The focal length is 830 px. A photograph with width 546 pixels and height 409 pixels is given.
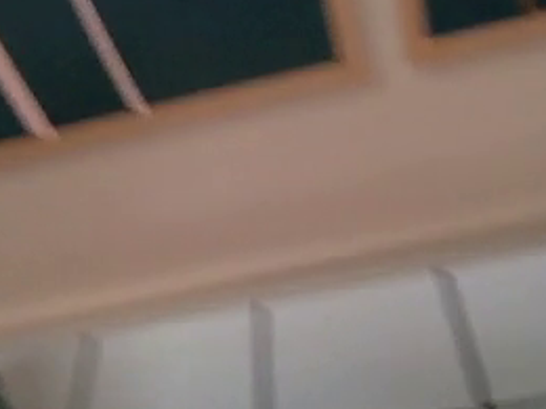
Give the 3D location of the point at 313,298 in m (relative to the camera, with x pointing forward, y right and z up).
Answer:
(0.456, 0.022, -0.051)

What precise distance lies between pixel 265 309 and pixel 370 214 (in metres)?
0.078

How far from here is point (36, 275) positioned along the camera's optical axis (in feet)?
1.597

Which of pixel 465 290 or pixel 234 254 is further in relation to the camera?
pixel 234 254

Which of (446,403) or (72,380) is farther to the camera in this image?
(72,380)

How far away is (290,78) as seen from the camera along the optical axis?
0.427m

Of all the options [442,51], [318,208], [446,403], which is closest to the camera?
[446,403]

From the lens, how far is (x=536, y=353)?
1.286ft

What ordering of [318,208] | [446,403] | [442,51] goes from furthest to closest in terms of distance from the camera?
1. [318,208]
2. [442,51]
3. [446,403]

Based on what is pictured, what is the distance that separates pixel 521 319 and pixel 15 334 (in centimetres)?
28.6

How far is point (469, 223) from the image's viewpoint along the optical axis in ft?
1.521

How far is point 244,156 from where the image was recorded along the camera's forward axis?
1.474 ft

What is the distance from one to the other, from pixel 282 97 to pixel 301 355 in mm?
133

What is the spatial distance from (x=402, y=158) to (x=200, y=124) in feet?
0.358

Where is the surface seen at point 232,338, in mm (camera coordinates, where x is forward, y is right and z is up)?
(445, -22, -72)

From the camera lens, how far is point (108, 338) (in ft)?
1.532

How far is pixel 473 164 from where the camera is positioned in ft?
1.479

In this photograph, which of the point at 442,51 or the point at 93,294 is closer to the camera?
the point at 442,51

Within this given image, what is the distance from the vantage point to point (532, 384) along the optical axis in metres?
0.379

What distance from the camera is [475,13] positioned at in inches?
16.17

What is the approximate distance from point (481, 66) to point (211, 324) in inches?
7.77

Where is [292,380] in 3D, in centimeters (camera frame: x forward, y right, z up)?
(41.2, 0.9, -8.7)

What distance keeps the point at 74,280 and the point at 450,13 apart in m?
0.259
